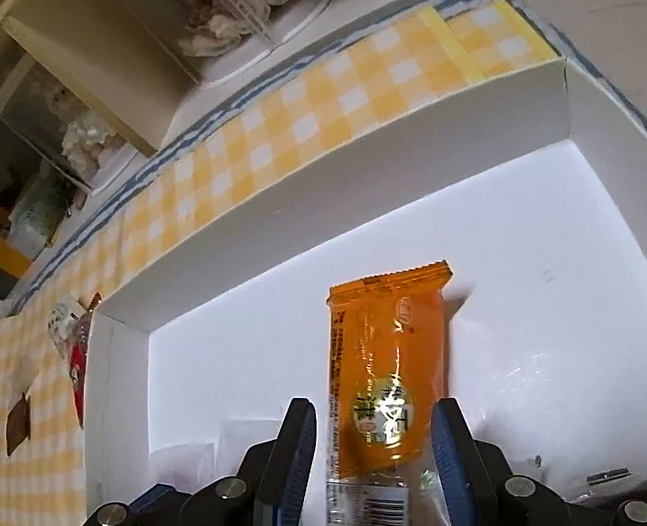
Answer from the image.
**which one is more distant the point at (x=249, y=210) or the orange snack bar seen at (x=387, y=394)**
It's the point at (x=249, y=210).

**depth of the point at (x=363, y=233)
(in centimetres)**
About 21.0 cm.

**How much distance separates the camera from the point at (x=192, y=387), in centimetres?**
Around 23.3 cm.

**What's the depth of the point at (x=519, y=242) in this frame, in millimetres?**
Roughly 164 mm from the viewpoint.

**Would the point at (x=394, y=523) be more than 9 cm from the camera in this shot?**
yes

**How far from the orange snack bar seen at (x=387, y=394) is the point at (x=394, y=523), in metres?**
My estimate is 0.045 m.

